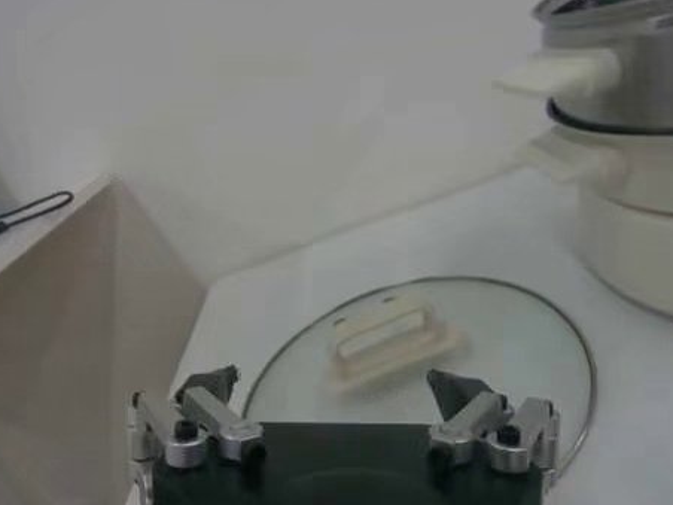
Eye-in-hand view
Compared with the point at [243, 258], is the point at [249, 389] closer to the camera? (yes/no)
yes
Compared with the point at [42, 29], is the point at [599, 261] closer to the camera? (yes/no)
yes
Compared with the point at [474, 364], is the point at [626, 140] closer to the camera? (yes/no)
yes
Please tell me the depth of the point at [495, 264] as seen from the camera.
around 50.0 cm
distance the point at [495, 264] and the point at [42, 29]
around 59.9 cm
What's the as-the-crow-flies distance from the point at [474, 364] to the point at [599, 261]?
around 13.0 cm
